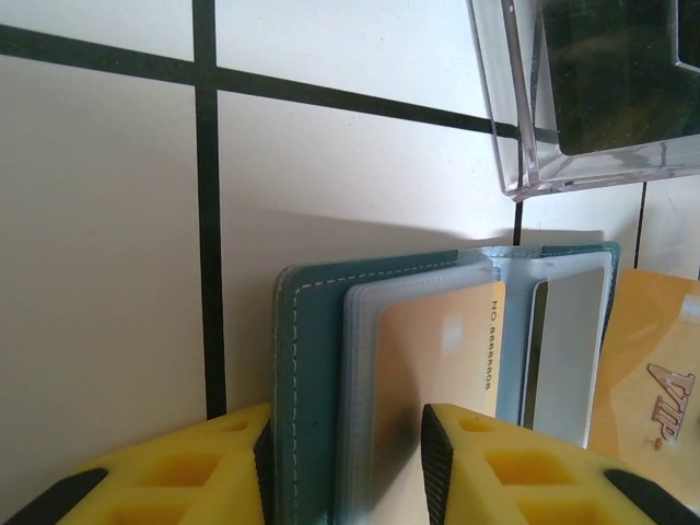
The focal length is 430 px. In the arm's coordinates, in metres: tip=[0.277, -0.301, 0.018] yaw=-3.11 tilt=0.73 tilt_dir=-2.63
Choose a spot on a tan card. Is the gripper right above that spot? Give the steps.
Tan card: pixel (439, 347)
Going straight down, the gripper lands at: (354, 422)
Error right in the image ≈ 0.020 m
Error up in the image ≈ 0.014 m
Image right, in the arm's axes = (cos(yaw), sin(yaw)) = (cos(-3.11), sin(-3.11)) = (-1.000, -0.032)
Image up, in the arm's axes = (-sin(yaw), cos(yaw)) = (0.032, -1.000)
Move = error right × image right + error up × image up = 0.020 × (-1.000, -0.032) + 0.014 × (0.032, -1.000) = (-0.020, -0.015) m
Target = tip + move = (0.277, -0.301) + (-0.020, -0.015) = (0.257, -0.316) m
Length of the move = √((-0.020)² + (-0.015)²) = 0.025 m
Lined up (within 0.02 m)? 0.025 ≥ 0.02, so no
